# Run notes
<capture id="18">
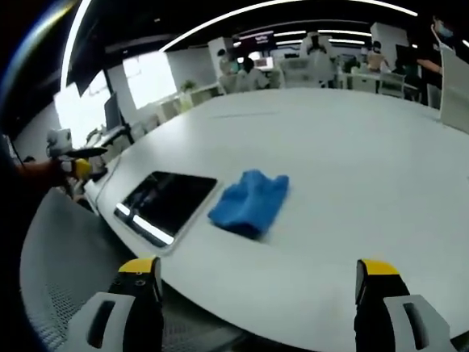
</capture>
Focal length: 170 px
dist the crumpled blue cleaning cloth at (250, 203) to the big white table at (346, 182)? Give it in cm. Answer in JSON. {"answer_cm": 15.5}
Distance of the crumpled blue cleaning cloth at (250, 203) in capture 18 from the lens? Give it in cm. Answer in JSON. {"answer_cm": 21.3}
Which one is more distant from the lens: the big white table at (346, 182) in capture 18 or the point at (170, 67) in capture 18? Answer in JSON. {"answer": "point at (170, 67) in capture 18"}
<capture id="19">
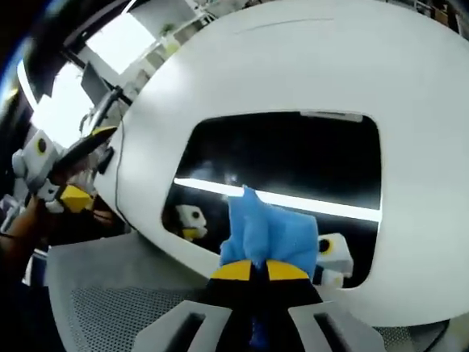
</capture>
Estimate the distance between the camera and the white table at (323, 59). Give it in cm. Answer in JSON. {"answer_cm": 18.7}
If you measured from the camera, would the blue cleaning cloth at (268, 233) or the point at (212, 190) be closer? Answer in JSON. {"answer": "blue cleaning cloth at (268, 233)"}
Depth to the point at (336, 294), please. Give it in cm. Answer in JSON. {"answer_cm": 8.6}
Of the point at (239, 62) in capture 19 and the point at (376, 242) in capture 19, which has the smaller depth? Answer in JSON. {"answer": "point at (376, 242) in capture 19"}
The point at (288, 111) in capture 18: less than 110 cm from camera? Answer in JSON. {"answer": true}
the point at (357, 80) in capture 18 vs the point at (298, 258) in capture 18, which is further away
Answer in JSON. {"answer": "point at (357, 80) in capture 18"}
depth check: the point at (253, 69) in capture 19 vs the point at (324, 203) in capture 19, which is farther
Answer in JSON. {"answer": "point at (253, 69) in capture 19"}
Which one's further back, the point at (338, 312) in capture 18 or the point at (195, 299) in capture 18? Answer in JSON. {"answer": "point at (195, 299) in capture 18"}
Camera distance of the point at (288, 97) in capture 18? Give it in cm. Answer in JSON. {"answer_cm": 75.9}
